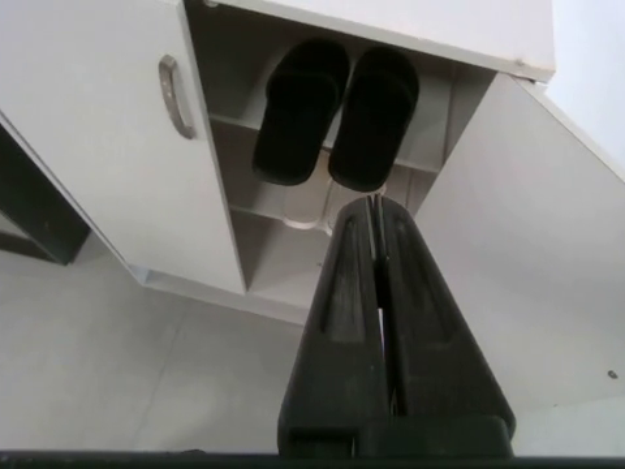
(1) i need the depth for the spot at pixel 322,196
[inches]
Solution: Approximately 29.5 inches.
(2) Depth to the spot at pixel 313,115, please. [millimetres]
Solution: Approximately 545 millimetres.
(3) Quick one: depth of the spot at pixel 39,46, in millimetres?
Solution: Approximately 454 millimetres.
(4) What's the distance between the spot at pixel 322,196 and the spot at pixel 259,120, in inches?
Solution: Approximately 8.7 inches.
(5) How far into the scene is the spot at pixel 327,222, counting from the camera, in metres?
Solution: Approximately 0.727 metres.
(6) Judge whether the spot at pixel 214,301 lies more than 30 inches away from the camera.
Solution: Yep.
